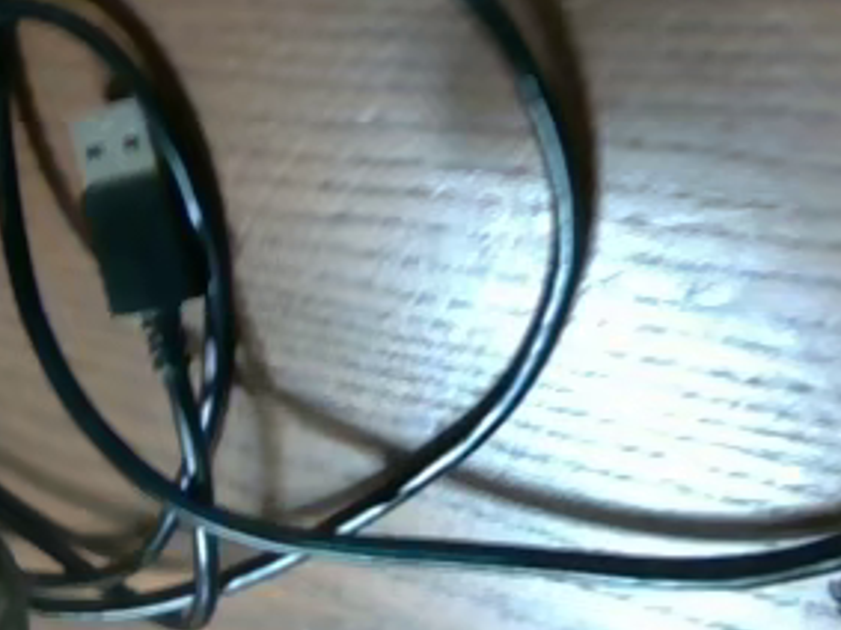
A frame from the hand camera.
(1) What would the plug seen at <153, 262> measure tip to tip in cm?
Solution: ~3.4 centimetres
